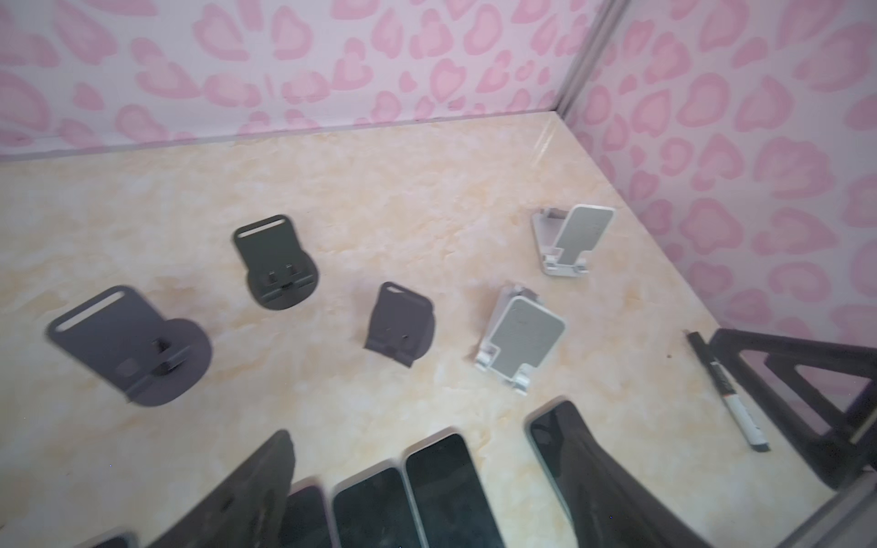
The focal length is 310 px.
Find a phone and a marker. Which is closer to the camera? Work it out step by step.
Phone: pixel (458, 522), depth ≈ 29.3 cm
Marker: pixel (753, 434), depth ≈ 38.2 cm
Comparison: 29.3 < 38.2
Closer to the camera: phone
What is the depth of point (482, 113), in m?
0.661
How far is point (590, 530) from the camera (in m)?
0.080
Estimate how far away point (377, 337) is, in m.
0.335
